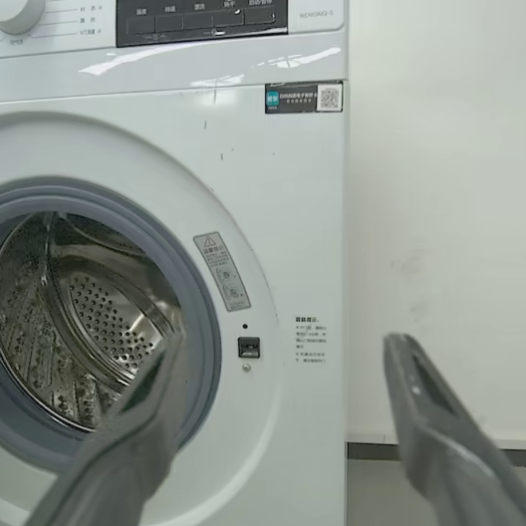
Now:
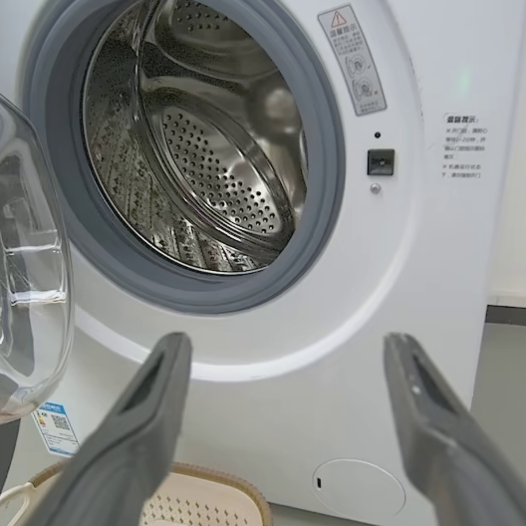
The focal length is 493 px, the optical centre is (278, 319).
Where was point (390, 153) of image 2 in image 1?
[256, 340]
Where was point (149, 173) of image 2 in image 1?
[54, 330]
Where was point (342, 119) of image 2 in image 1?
[216, 313]
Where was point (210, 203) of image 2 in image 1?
[113, 357]
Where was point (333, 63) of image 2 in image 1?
[206, 272]
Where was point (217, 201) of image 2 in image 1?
[120, 355]
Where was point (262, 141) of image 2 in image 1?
[161, 304]
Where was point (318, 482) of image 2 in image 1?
out of view
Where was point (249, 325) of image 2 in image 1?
hidden
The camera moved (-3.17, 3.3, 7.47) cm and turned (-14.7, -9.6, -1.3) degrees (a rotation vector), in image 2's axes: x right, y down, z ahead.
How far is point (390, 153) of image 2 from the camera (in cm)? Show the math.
Same point in image 1: (256, 340)
Lens distortion: small
Without the rotation = (256, 340) rotated by (14.7, 9.6, 1.3) degrees = (341, 212)
Disparity in y = 212 − 153 = 59 px
Pixels from centre = 212 − 319 = -107 px
Depth = (focal length × move down − pixels from centre × move ahead) / disparity = (493 × 3.3 − (-107) × 7.47) / 59 = (1626.9 − (-799.29)) / 59 = 2426.19 / 59 = 41.1 cm
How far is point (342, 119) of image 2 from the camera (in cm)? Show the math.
Same point in image 1: (216, 313)
Lens distortion: small
Without the rotation = (216, 313) rotated by (14.7, 9.6, 1.3) degrees = (300, 183)
Disparity in y = 183 − 119 = 64 px
Pixels from centre = 183 − 319 = -136 px
Depth = (focal length × move down − pixels from centre × move ahead) / disparity = (493 × 3.3 − (-136) × 7.47) / 64 = (1626.9 − (-1015.92)) / 64 = 2642.82 / 64 = 41.3 cm
